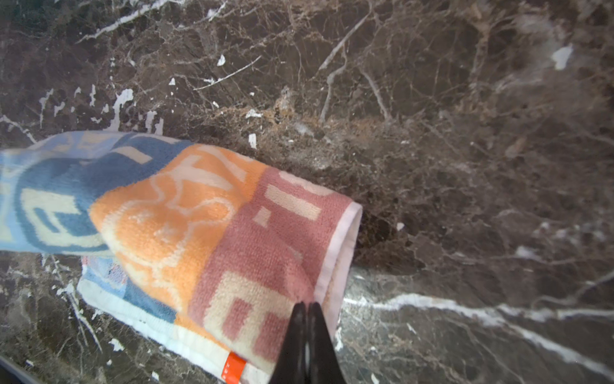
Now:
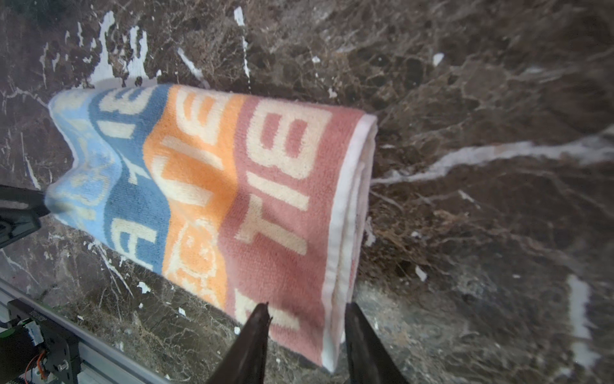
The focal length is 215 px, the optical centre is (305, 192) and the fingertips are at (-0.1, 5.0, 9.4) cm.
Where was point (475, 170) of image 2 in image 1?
[419, 311]
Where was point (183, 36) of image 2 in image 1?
[199, 136]
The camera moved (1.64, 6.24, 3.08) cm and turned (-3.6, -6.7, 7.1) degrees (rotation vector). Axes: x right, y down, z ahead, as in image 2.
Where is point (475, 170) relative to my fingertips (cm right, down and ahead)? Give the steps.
Same point in image 1: (419, 311)
Lens distortion: small, but non-square pixels can throw off triangulation
Depth by eye ≈ 10.1 cm
Right of the camera = (x - centre x) * depth / focal length = (475 - 305) * 10.1 / 215 = 8.0 cm
Down from the camera = (y - centre y) * depth / focal length = (170 - 192) * 10.1 / 215 = -1.0 cm
From the fingertips = (right, down, depth) - fingertips = (8.0, -1.0, 10.1) - (-0.1, 5.0, 9.4) = (8.1, -6.0, 0.7) cm
Between the fingers? no
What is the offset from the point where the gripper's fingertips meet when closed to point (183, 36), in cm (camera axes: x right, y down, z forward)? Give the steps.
Same point in image 1: (199, 136)
Lens distortion: small
With the camera's turn undone = (199, 136) rotated by (3.6, 6.7, -7.1) degrees = (221, 136)
Disparity in y = 136 - 36 = 100 px
Pixels from centre = 136 - 192 = -56 px
Depth = (focal length * move down - pixels from centre * move ahead) / disparity = (215 * 6.24 - (-56) * 3.08) / 100 = (1341.6 - (-172.48)) / 100 = 1514.08 / 100 = 15.1 cm
Right of the camera ≈ -8.6 cm
Down from the camera ≈ -10.3 cm
From the fingertips = (right, down, depth) - fingertips = (-8.6, -10.3, 15.1) - (-0.1, 5.0, 9.4) = (-8.5, -15.3, 5.7) cm
Between the fingers? no
